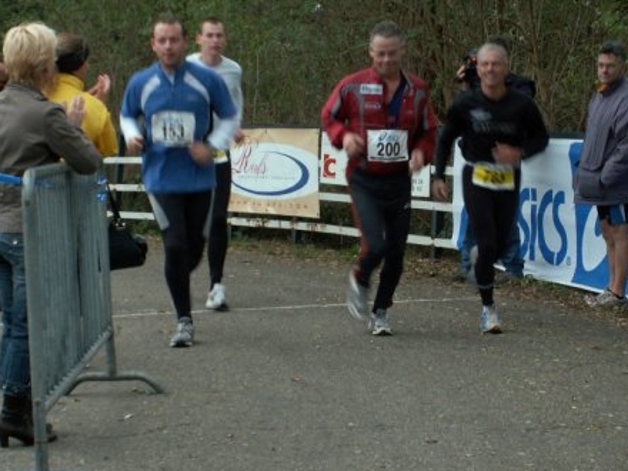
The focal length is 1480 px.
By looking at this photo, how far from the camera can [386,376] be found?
8967 millimetres

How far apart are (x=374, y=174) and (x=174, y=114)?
1515 millimetres

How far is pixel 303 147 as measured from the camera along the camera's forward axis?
1670 centimetres

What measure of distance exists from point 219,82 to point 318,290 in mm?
3512

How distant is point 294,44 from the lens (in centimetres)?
1862

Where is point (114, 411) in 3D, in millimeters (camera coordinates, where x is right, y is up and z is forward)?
(-1076, -952, 8000)

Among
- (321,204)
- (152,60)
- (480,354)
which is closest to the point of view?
(480,354)

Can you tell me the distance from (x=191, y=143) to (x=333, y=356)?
168 centimetres

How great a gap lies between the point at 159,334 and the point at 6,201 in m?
3.53

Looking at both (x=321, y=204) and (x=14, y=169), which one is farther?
(x=321, y=204)

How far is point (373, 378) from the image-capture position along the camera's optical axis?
350 inches

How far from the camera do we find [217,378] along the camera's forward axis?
8883 mm

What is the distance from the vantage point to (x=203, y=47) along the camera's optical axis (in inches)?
453

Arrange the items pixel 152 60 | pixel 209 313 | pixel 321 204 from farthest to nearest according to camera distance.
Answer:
pixel 152 60 > pixel 321 204 > pixel 209 313

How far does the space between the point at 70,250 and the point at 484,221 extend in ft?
13.7

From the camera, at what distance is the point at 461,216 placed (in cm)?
1461

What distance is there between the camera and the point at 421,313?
11.6 metres

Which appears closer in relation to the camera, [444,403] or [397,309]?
[444,403]

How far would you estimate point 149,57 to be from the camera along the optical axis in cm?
2338

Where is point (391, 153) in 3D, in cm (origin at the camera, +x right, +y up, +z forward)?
(54, 57, 1033)

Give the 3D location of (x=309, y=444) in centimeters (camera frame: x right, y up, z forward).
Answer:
(-2, -103, 726)

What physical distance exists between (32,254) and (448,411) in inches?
107

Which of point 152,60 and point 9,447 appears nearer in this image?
point 9,447
